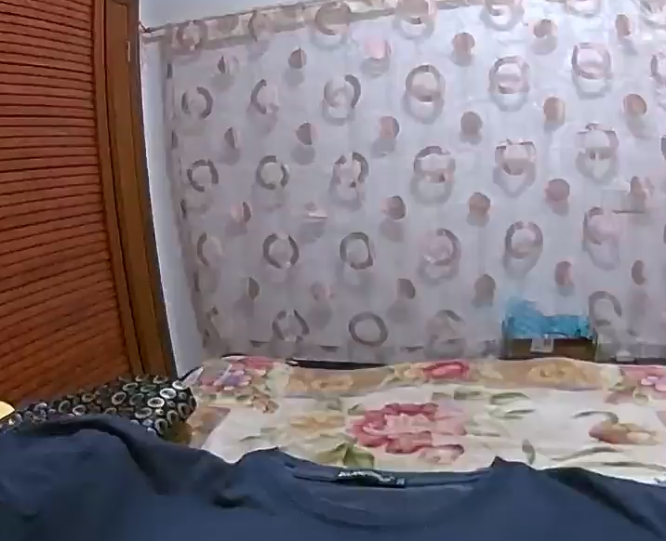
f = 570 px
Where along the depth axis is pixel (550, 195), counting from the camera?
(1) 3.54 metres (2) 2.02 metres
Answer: (2)
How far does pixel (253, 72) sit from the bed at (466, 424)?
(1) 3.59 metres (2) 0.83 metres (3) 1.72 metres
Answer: (3)
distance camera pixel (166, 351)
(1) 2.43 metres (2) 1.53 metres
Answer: (1)
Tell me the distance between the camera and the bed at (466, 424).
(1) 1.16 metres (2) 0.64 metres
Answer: (1)
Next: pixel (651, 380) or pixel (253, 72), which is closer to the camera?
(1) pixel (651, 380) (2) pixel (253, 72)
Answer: (1)
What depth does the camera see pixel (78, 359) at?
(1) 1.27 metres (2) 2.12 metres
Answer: (1)
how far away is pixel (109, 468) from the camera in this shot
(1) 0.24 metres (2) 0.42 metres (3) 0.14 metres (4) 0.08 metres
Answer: (2)
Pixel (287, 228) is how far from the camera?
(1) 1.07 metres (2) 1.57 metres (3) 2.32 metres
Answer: (3)
